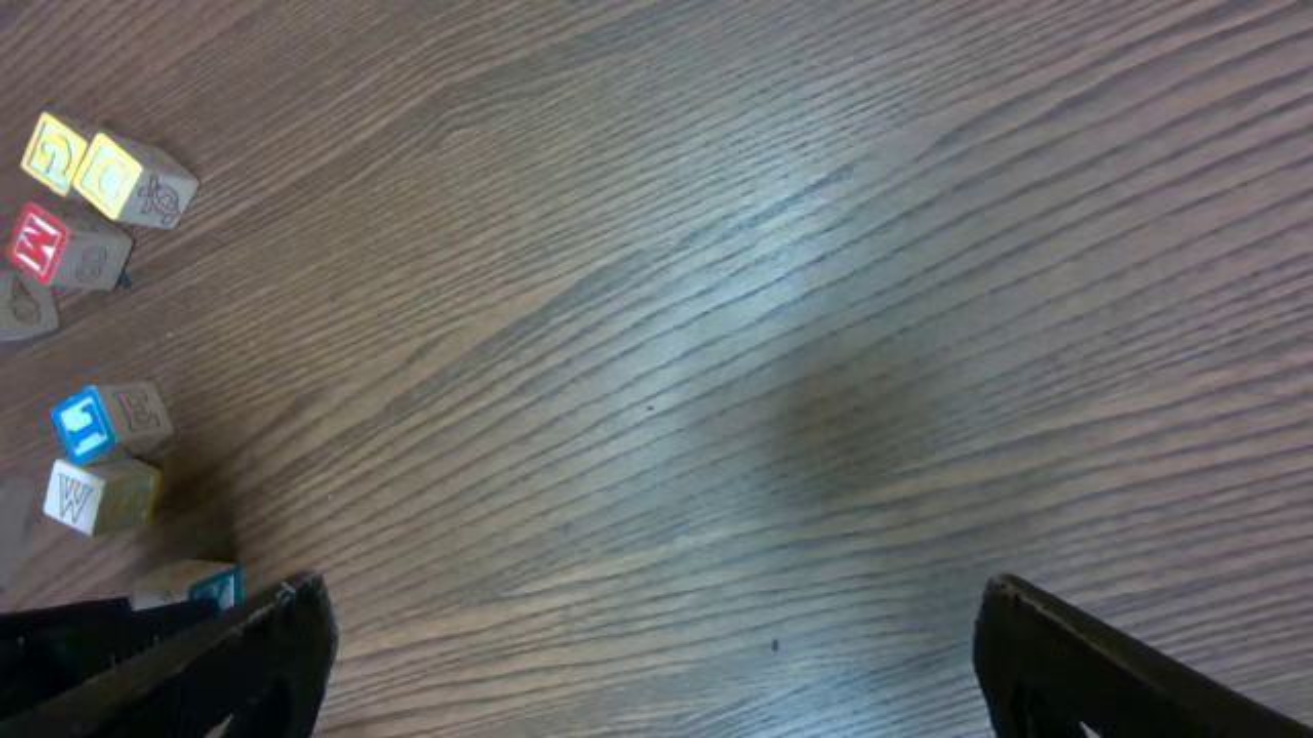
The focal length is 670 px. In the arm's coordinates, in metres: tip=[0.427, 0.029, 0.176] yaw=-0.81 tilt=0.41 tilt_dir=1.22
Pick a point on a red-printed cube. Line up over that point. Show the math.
Red-printed cube: at (37, 242)
Where the gripper would land: (736, 426)
Offset right in the image ≈ -0.322 m
Offset up in the image ≈ 0.078 m
Image right, in the arm's axes = (cos(yaw), sin(yaw)) = (cos(-0.81), sin(-0.81)) = (0.689, -0.724)
Image up, in the arm's axes = (-sin(yaw), cos(yaw)) = (0.724, 0.689)
Move = offset right * image right + offset up * image up = -0.322 * (0.689, -0.724) + 0.078 * (0.724, 0.689) = (-0.165, 0.287) m
New position = tip + move = (0.427, 0.029) + (-0.165, 0.287) = (0.262, 0.316) m
Distance to move = sqrt((-0.165)^2 + 0.287^2) = 0.331 m
Lined up already (within 0.02 m)? 0.331 >= 0.02, so no
